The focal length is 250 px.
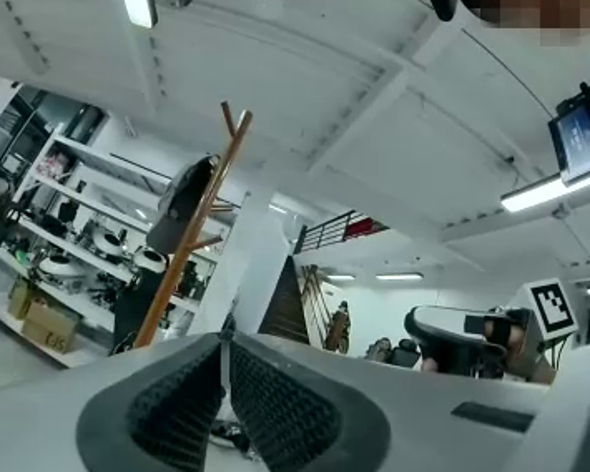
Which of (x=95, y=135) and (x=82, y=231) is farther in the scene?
(x=95, y=135)

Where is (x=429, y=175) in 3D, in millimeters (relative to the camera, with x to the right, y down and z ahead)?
(1398, -587, 2533)

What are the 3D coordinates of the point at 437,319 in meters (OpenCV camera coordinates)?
(0.149, 0.086, 0.255)

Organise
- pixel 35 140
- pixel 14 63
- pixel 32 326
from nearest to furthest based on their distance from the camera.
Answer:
pixel 32 326, pixel 14 63, pixel 35 140

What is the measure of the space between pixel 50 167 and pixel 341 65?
8.555ft

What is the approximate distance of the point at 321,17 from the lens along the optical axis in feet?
4.172

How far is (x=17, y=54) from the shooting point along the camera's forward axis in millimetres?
1376

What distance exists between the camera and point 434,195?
9.323 ft

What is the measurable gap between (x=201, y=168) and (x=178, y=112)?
2.572 m

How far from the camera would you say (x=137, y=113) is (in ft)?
7.918

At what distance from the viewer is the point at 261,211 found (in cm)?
262.3

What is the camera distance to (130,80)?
2090 millimetres

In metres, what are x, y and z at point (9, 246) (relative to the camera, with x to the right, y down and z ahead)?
(-2.505, 0.172, 1.334)

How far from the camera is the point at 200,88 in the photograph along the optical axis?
6.955 ft

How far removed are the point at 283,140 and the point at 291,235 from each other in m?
5.000

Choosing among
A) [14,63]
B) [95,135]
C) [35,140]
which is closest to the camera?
[14,63]

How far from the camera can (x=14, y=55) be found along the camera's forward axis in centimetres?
139.9

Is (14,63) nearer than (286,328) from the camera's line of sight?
Yes

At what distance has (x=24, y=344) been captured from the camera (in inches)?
50.45

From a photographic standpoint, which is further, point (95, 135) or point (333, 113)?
point (95, 135)

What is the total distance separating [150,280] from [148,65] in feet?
6.379

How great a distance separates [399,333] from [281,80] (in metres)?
5.114

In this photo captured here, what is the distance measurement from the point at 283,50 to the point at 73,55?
2498mm
